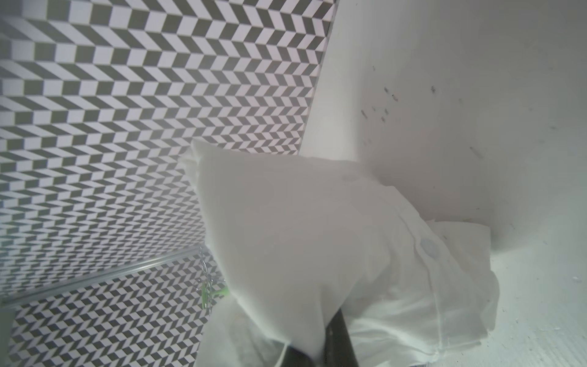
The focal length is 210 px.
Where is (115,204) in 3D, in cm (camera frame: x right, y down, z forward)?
(-48.3, 4.4, 54.1)

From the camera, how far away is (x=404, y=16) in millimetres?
227

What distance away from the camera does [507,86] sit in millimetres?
162

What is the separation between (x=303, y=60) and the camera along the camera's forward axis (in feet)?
1.378

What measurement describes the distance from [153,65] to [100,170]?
0.888 ft

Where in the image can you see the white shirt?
(317, 238)

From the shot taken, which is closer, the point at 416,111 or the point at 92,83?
the point at 416,111

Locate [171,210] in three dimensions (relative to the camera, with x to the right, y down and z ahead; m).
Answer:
(-0.409, 0.071, 0.661)

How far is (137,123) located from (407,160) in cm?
47.7

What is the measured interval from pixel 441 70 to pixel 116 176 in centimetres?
62.9

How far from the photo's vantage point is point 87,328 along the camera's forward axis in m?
0.723

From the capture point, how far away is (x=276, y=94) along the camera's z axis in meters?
0.464

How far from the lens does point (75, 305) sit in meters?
0.736

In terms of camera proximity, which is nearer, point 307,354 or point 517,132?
point 307,354

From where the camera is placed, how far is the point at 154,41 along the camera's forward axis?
0.310 meters

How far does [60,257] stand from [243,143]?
670 mm

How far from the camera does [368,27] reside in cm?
27.5

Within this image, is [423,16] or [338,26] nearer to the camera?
[423,16]
